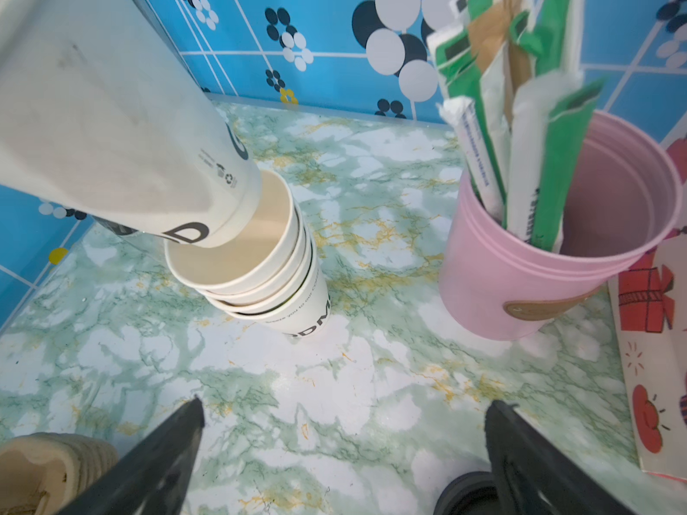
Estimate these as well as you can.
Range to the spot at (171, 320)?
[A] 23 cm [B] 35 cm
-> [B]
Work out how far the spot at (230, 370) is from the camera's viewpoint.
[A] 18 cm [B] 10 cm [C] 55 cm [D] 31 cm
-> [D]
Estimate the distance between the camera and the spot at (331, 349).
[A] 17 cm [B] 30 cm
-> [B]
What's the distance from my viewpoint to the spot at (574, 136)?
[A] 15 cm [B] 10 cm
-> [B]
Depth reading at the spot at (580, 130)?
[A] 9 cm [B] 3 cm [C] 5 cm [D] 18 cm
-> [A]
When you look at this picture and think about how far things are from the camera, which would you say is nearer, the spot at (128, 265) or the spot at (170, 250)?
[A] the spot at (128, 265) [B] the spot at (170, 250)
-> [B]
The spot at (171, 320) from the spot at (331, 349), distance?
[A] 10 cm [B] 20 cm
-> [B]
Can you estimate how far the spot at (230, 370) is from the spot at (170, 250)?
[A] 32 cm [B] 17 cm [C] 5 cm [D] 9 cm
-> [B]
